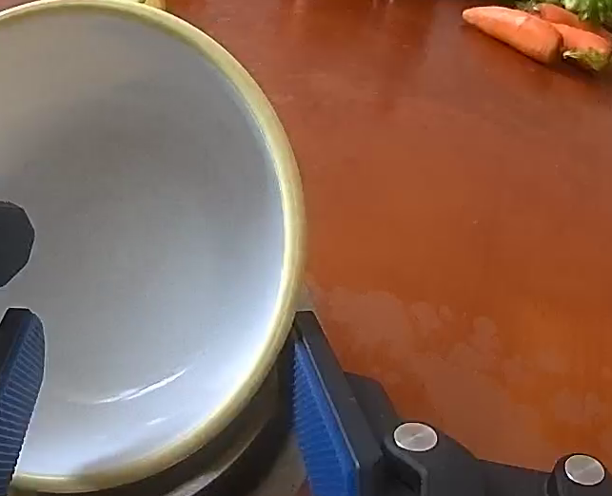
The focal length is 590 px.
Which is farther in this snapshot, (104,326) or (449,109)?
(449,109)

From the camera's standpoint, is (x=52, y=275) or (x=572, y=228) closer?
(x=52, y=275)

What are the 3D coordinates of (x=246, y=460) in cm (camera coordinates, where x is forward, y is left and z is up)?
(13.4, 1.2, -5.1)

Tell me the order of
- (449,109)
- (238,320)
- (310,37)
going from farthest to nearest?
1. (310,37)
2. (449,109)
3. (238,320)

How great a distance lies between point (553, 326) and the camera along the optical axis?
25.2cm

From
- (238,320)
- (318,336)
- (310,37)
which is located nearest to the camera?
(318,336)

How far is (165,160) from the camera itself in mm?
150

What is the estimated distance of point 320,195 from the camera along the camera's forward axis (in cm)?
28.2

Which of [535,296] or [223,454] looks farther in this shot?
[535,296]

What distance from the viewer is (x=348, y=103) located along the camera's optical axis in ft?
1.136

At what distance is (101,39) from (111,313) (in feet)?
0.236

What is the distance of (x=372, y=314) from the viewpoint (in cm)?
23.8

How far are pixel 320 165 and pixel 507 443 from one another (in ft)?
0.538

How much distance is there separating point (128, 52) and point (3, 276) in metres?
0.062

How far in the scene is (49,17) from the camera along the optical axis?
0.124m

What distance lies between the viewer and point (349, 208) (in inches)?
11.04

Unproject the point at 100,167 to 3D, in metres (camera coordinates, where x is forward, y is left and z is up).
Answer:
(0.153, 0.056, 0.022)

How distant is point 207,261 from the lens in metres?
0.149

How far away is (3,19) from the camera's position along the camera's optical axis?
0.394 ft

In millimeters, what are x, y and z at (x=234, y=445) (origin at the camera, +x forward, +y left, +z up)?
(122, 14, -43)

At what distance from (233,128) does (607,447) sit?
199 mm

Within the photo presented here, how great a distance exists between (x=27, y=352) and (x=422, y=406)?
152 millimetres
